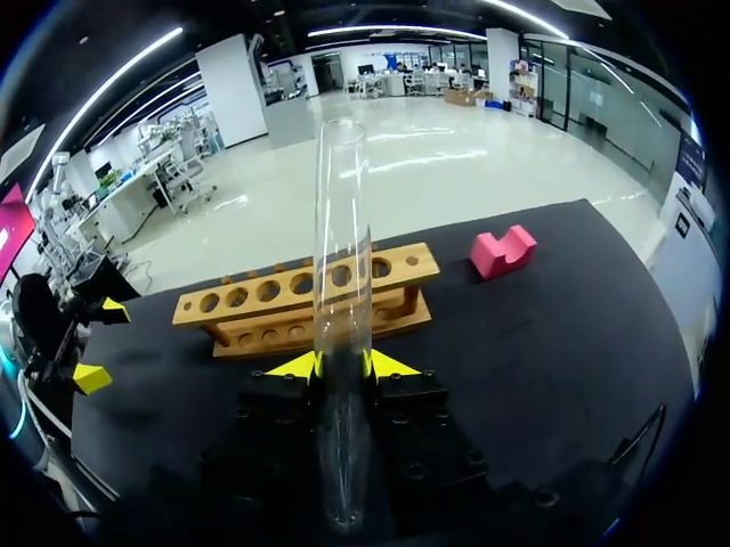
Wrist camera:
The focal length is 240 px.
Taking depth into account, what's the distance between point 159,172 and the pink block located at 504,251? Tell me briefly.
~11.9 ft
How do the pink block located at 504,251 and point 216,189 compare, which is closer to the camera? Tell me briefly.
That's the pink block located at 504,251.
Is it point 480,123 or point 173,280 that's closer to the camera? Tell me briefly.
Point 173,280, by the look of it.
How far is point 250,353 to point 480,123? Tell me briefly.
About 15.5 ft.
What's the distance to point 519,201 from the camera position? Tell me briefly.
Around 5.6 ft.
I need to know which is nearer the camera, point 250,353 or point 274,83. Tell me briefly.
Pretty sure it's point 250,353.
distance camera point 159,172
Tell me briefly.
Point 159,172 sits about 7.5 ft away.
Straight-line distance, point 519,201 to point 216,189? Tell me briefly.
About 11.2 ft apart.
